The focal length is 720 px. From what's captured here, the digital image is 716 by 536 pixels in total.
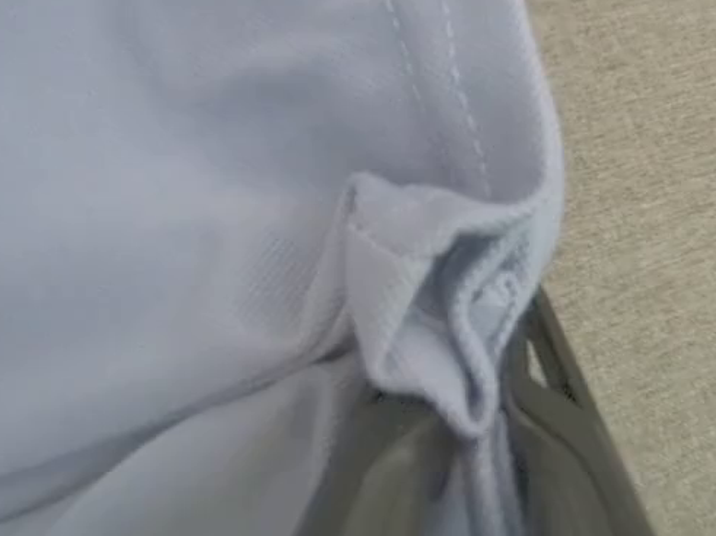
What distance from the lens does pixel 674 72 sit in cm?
15.4

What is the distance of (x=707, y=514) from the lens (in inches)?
5.10

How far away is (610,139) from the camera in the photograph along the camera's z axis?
15.0 centimetres

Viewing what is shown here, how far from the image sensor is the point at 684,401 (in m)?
0.143

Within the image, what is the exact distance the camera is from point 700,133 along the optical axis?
0.153m

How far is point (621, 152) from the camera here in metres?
0.150
